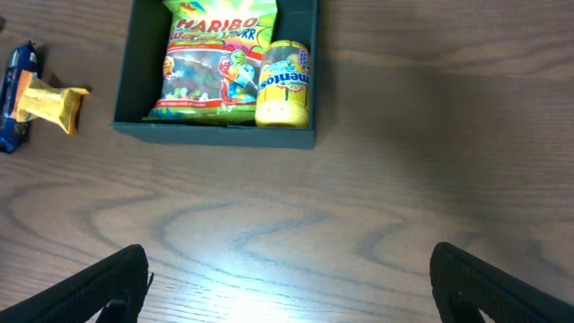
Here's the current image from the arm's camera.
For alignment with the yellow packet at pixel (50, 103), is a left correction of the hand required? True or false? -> True.
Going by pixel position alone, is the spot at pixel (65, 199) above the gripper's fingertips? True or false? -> True.
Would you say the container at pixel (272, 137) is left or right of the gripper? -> Left.
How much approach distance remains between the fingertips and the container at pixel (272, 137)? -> 21.2 cm.
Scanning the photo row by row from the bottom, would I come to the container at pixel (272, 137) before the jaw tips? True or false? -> False.
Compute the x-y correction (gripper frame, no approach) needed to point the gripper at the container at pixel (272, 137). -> 1.4 cm to the left, 3.3 cm down.
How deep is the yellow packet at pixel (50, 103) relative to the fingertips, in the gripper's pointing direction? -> 26.9 cm.
